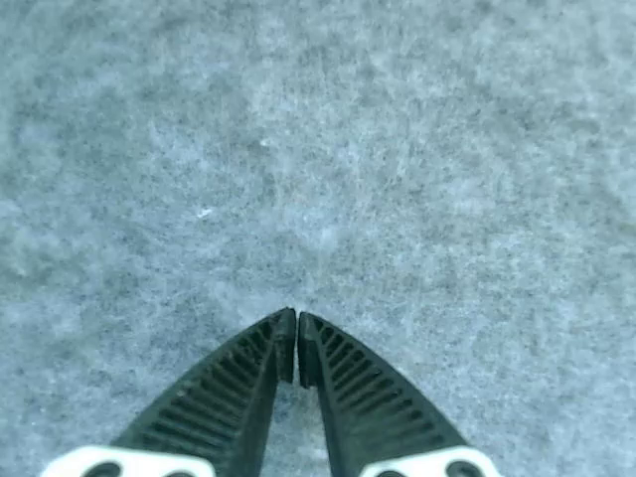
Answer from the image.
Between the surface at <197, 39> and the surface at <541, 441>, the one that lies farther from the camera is the surface at <197, 39>.
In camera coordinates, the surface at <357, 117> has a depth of 14.3 cm.
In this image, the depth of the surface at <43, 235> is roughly 14.0 cm.
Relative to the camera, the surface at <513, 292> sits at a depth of 13.4 cm.
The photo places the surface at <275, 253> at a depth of 13.7 cm.
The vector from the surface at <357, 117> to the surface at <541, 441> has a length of 11.0 cm.
